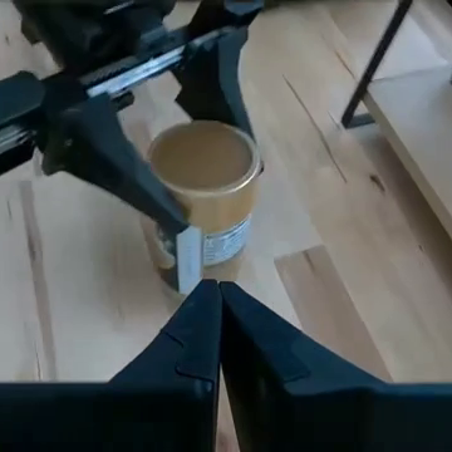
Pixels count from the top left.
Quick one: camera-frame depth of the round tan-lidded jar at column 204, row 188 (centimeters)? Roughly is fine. 20 centimeters.
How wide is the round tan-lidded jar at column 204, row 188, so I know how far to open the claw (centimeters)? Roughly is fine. 5 centimeters.
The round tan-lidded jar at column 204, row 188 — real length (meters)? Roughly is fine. 0.07 meters.
